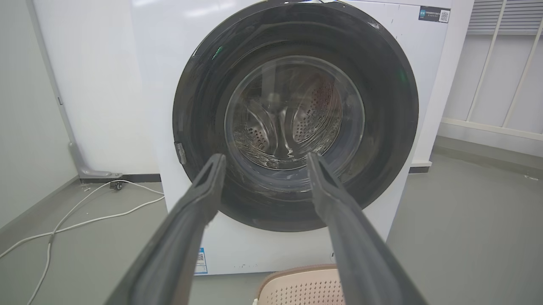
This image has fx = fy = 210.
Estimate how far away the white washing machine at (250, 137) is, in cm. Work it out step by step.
True size ≈ 54.5 cm
Edge pixels: (154, 137), (416, 137)
Size in pixels = 416 - 154 = 262 px
Depth = focal length × true size / size in pixels = 210 × 54.5 / 262 = 43.7 cm
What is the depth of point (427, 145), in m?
1.18
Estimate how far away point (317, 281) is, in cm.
52.3
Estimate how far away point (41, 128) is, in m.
0.84
